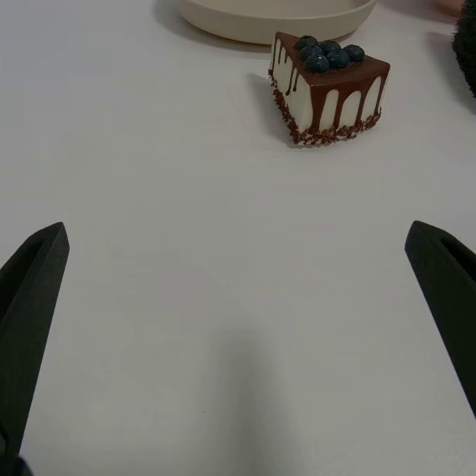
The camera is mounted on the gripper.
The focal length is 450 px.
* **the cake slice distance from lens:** 28.0 centimeters.
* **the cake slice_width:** 7.9 centimeters.
